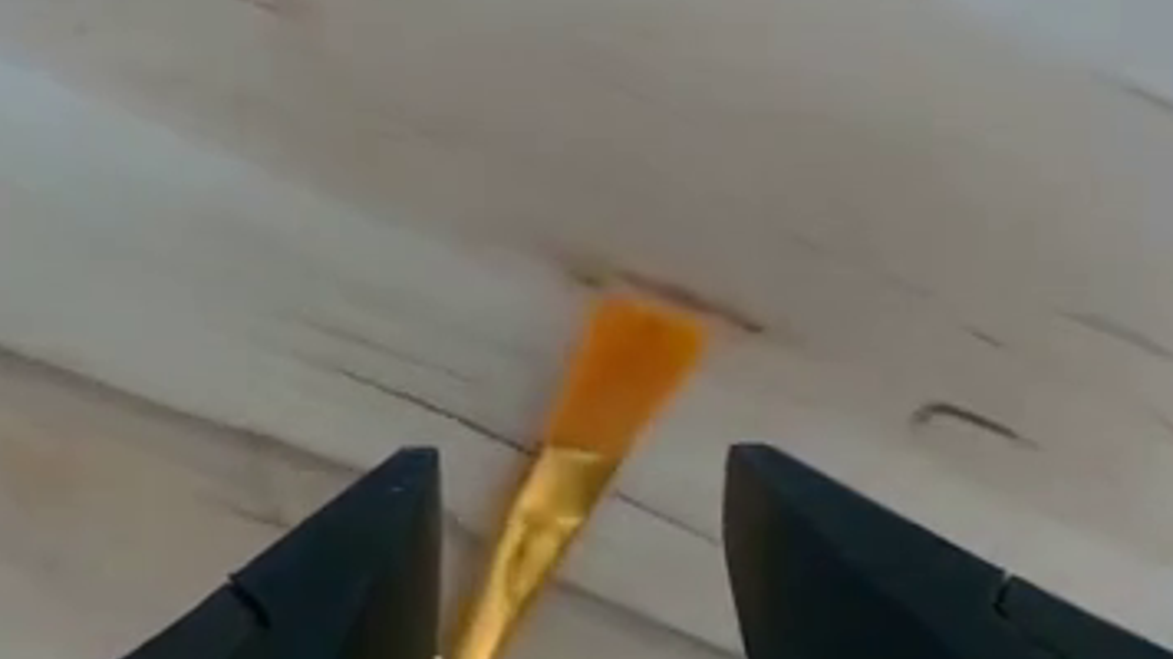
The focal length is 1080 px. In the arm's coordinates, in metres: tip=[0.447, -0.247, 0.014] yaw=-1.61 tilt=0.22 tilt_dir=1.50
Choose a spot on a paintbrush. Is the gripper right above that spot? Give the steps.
Paintbrush: pixel (637, 354)
Going straight down, the gripper lands at: (626, 435)
Error right in the image ≈ 0.002 m
Error up in the image ≈ 0.010 m
Image right, in the arm's axes = (cos(yaw), sin(yaw)) = (cos(-1.61), sin(-1.61)) = (-0.039, -0.999)
Image up, in the arm's axes = (-sin(yaw), cos(yaw)) = (0.999, -0.039)
Move = error right · image right + error up · image up = 0.002 · (-0.039, -0.999) + 0.010 · (0.999, -0.039) = (0.010, -0.002) m
New position = tip + move = (0.447, -0.247) + (0.010, -0.002) = (0.457, -0.249) m
Distance to move = √(0.010² + (-0.002)²) = 0.010 m
Lined up (within 0.02 m)? 0.010 < 0.02, so yes
